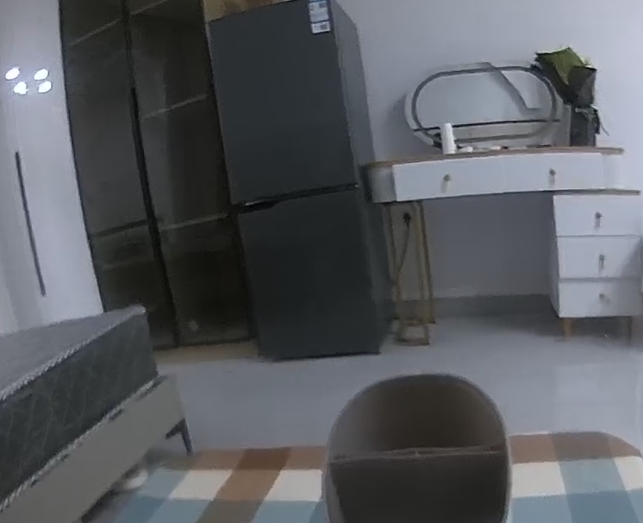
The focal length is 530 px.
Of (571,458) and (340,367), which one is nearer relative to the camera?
(571,458)

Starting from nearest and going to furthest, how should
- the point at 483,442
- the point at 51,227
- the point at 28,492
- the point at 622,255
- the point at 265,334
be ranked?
the point at 483,442, the point at 28,492, the point at 622,255, the point at 265,334, the point at 51,227

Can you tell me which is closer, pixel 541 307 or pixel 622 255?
pixel 622 255

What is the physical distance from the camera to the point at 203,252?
86.36 inches

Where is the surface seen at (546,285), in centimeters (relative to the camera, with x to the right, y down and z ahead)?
(100.0, 7.2, 225.0)

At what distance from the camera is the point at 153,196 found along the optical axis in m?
2.211

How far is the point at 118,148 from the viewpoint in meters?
2.219

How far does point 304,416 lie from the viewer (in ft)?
4.993

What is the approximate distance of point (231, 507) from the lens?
0.508 m

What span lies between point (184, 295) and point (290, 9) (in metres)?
1.251

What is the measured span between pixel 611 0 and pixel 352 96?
1242 mm

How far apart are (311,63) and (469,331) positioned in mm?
1209

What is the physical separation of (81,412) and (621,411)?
4.396 ft

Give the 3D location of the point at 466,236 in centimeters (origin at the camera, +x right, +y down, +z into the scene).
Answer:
(64.0, -12.5, 233.1)

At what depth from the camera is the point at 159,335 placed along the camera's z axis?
92.06 inches

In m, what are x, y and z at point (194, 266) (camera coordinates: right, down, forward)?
(-0.535, 0.005, 2.222)

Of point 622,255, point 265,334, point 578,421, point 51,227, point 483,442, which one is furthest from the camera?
point 51,227

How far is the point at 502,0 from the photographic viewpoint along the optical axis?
6.703ft

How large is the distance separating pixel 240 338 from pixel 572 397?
137.2 centimetres

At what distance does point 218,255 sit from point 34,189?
3.596 feet

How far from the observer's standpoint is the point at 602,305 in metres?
1.762

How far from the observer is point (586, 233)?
1740 millimetres

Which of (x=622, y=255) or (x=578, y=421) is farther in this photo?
(x=622, y=255)
